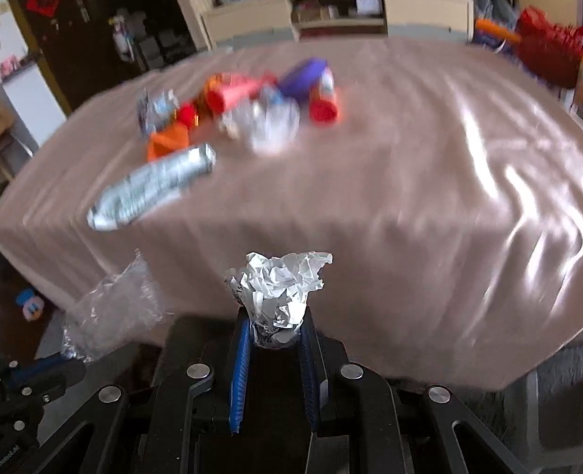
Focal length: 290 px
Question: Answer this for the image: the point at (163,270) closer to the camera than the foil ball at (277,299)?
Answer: no

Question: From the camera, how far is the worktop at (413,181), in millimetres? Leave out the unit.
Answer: 197

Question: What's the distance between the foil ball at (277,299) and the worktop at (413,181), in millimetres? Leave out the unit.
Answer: 144

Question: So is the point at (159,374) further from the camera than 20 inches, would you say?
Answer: no

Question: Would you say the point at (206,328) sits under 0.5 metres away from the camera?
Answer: yes

